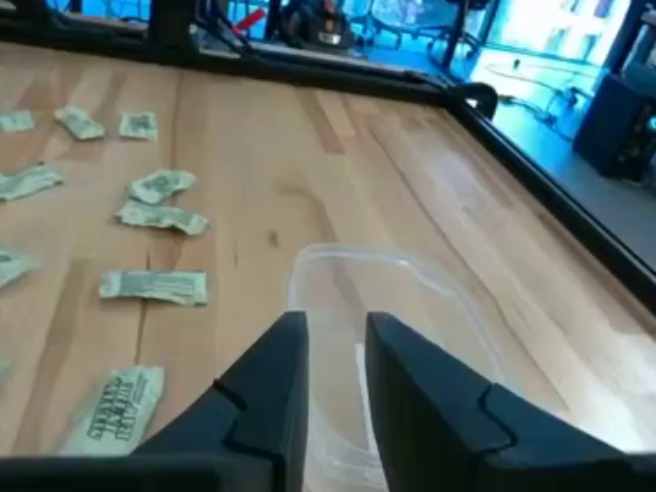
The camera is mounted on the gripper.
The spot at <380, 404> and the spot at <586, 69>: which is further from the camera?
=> the spot at <586, 69>
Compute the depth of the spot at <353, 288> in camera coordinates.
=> 37.2 centimetres
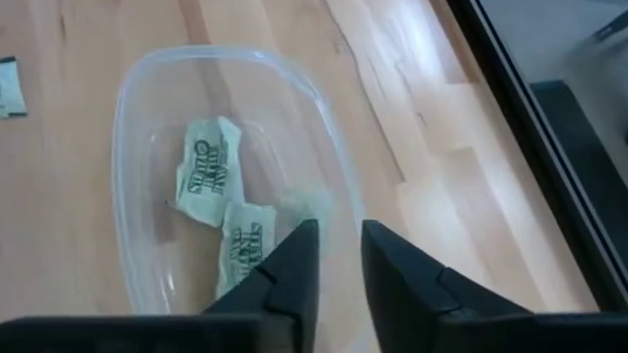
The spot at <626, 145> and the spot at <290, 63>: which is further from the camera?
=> the spot at <626, 145>
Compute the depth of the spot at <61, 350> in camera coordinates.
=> 3.5 centimetres
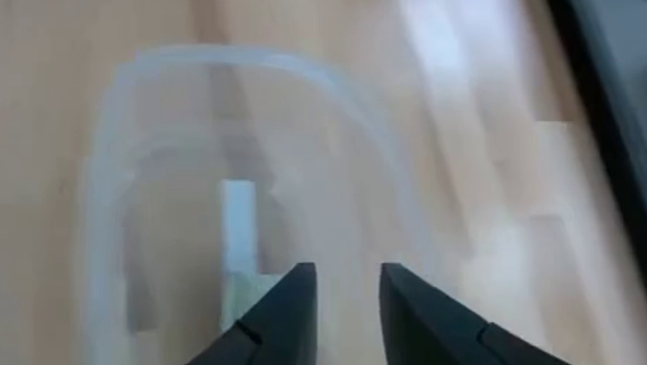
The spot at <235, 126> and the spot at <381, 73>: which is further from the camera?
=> the spot at <381, 73>
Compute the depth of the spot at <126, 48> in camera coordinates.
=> 17.7 centimetres
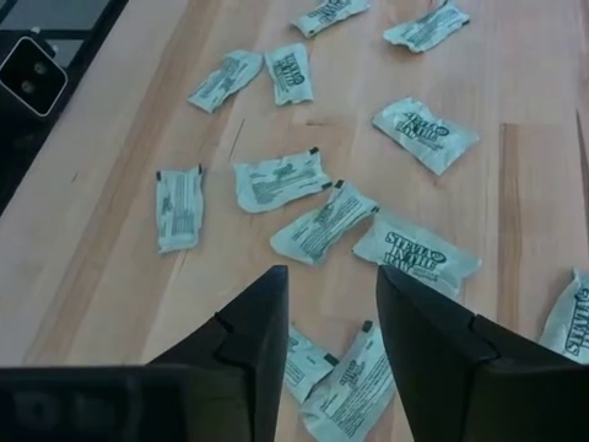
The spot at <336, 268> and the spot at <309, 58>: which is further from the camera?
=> the spot at <309, 58>
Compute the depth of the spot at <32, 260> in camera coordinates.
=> 25.5 centimetres
